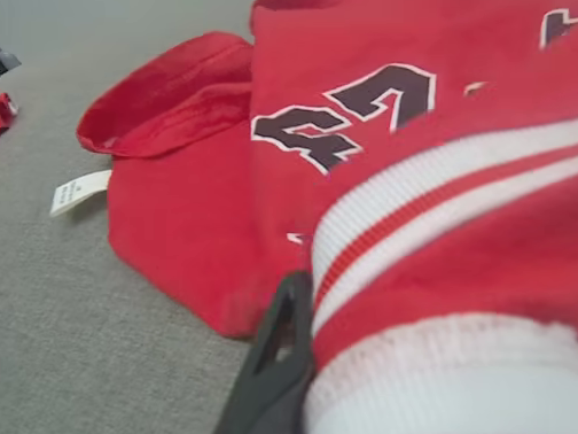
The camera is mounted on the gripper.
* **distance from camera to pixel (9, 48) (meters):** 1.113
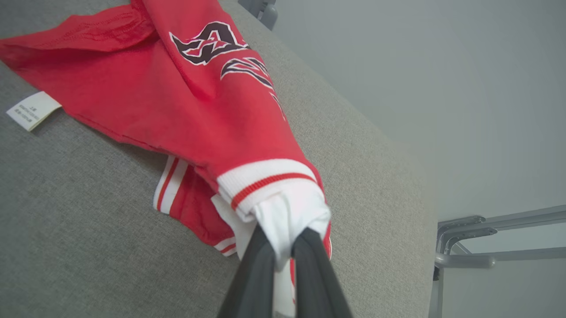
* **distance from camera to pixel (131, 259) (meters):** 0.163
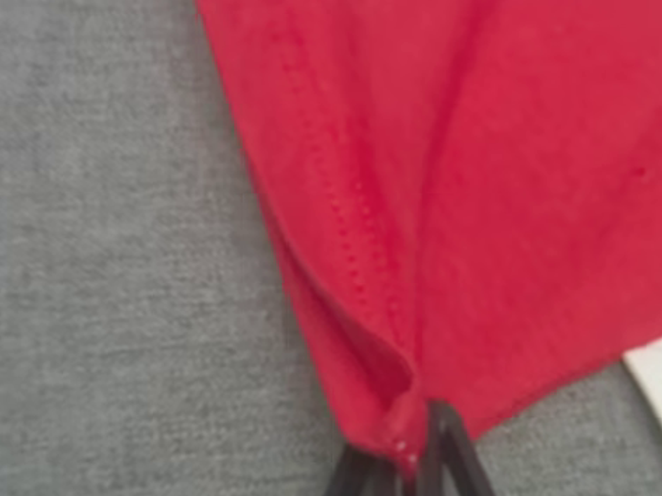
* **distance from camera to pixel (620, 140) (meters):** 0.115
